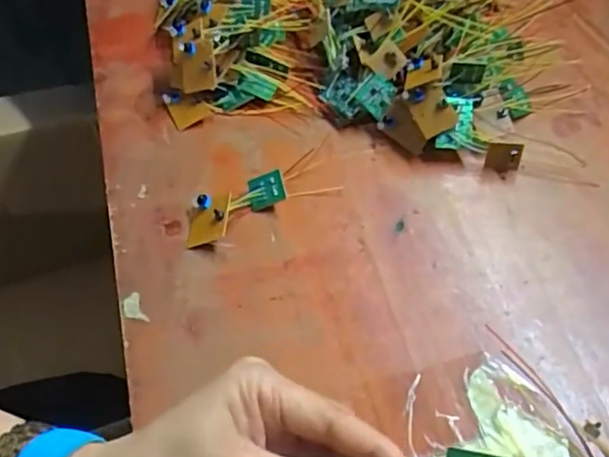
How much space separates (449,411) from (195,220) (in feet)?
0.719

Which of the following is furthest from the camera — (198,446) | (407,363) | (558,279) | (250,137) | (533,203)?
(250,137)

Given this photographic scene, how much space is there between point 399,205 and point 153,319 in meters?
0.199

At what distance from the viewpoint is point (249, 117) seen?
21.09 inches

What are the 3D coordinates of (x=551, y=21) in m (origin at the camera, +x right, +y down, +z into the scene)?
(0.284, -0.238, 0.680)

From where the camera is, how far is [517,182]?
0.490 metres

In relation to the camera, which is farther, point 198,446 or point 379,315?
point 379,315

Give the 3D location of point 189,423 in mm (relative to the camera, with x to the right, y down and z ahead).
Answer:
(-45, 78, 244)

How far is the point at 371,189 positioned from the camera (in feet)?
1.553

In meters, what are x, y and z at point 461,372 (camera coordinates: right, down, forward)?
(0.097, 0.088, 0.366)

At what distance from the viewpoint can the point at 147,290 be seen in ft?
1.348

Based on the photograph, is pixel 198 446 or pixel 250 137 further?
pixel 250 137

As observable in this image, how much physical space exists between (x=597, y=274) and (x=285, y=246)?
22.3cm

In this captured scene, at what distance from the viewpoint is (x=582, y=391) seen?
35.9 cm

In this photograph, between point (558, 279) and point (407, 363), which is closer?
point (407, 363)

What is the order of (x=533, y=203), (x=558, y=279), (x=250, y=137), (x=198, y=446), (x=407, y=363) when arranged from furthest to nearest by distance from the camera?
(x=250, y=137)
(x=533, y=203)
(x=558, y=279)
(x=407, y=363)
(x=198, y=446)

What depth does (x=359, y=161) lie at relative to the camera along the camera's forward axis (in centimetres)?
48.9

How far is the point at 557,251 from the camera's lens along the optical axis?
1.427ft

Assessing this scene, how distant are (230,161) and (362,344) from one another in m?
0.200

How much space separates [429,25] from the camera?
21.65 inches

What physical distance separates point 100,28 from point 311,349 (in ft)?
1.433

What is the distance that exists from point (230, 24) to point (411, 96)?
19.7 centimetres

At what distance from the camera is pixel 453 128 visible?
0.492 m
